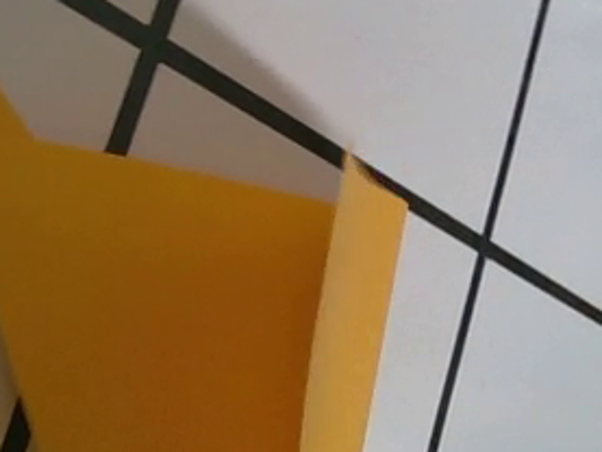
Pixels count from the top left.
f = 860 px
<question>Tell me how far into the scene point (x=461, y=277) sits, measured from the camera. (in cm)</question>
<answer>19.3 cm.</answer>
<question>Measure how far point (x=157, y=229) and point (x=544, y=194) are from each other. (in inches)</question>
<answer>4.7 in.</answer>
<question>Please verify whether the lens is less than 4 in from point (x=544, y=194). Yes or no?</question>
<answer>No.</answer>
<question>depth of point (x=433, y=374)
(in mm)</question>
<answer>188 mm.</answer>
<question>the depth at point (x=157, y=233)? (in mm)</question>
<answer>130 mm.</answer>
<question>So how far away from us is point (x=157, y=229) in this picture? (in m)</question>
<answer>0.130 m.</answer>
